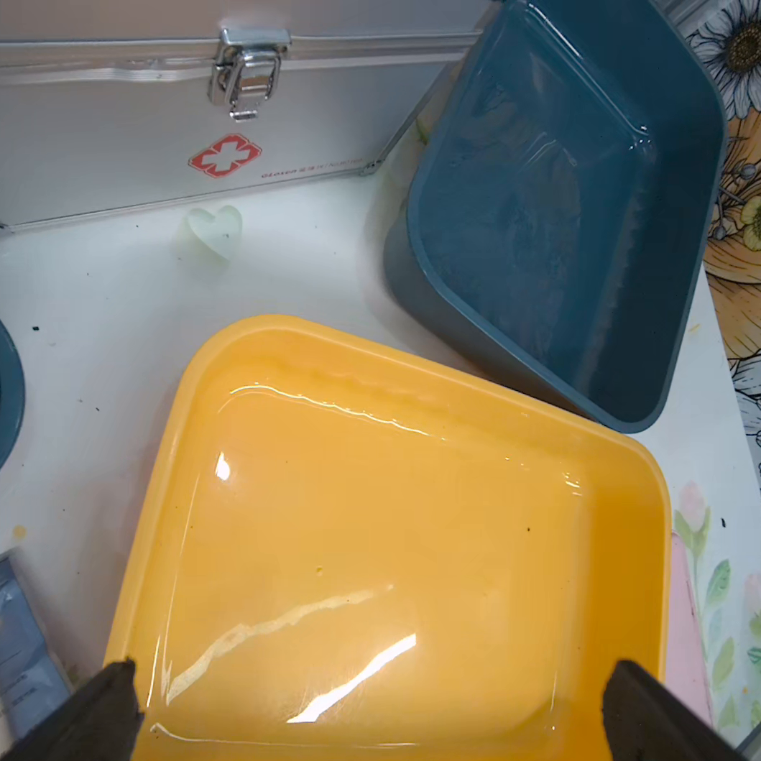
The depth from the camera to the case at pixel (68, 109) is 191 millimetres.
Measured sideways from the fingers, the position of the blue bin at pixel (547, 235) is 153 millimetres right.
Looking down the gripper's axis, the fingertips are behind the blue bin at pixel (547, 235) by 396 millimetres.
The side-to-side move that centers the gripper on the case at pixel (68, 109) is 121 millimetres left.
